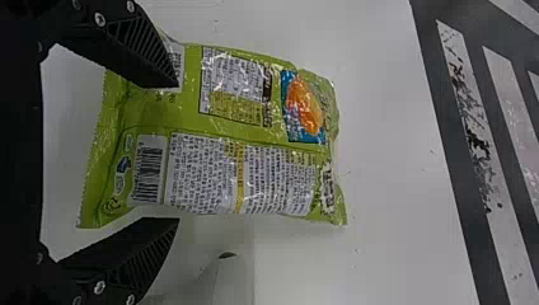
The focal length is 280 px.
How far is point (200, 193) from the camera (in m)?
0.196
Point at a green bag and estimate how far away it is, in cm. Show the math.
Position in the image: (214, 146)
Endpoints: (210, 48), (212, 213)
Apparent size = √((212 - 210)² + (213 - 48)²) = 165 px
True size ≈ 13.1 cm
Depth = focal length × true size / apparent size = 280 × 13.1 / 165 = 22.2 cm
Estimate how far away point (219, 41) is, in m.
0.303
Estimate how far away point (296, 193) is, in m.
0.241
